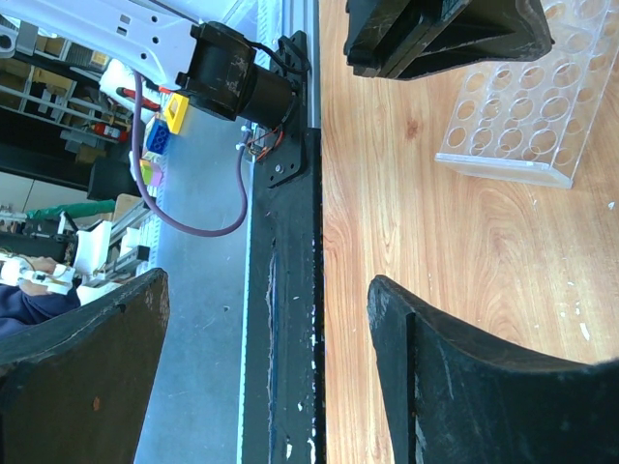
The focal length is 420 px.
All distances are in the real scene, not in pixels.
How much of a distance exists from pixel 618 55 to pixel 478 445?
0.272 meters

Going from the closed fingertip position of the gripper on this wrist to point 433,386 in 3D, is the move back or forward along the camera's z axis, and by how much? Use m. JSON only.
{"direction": "back", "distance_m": 0.063}

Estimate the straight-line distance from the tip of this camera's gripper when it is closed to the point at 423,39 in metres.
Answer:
0.113

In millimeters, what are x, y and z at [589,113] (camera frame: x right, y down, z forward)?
(165, -70, 253)

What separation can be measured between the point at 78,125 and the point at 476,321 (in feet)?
17.767

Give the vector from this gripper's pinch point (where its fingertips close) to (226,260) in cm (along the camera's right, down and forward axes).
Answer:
(-9.9, 2.2, 41.8)

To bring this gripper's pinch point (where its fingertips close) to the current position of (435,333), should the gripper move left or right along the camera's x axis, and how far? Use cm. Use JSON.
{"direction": "right", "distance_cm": 4.2}

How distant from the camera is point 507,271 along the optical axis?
0.894 ft

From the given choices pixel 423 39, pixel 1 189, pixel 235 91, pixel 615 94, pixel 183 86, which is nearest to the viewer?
pixel 423 39

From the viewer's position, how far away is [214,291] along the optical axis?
0.576 meters

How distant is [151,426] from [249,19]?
0.683 meters

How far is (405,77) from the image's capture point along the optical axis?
0.204m

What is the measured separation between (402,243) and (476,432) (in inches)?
11.01

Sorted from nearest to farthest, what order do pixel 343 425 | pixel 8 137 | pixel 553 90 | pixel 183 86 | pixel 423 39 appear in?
pixel 423 39 < pixel 553 90 < pixel 343 425 < pixel 183 86 < pixel 8 137

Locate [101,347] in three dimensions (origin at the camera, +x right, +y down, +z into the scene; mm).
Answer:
(-47, 26, 91)

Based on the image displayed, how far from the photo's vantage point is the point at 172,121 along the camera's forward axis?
2.749 feet

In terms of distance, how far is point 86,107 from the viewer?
4786mm

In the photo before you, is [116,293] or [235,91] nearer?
[116,293]

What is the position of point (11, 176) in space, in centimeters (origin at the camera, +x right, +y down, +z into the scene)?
(-287.8, -53.7, 379.7)

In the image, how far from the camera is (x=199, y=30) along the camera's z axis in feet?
1.307

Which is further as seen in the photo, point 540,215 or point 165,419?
point 165,419

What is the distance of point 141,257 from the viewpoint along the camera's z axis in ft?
2.688

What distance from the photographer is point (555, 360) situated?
0.244 feet

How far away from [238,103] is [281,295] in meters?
0.213

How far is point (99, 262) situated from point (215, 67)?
0.773 m

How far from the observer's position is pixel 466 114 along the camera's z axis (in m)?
0.291

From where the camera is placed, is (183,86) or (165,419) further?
(165,419)
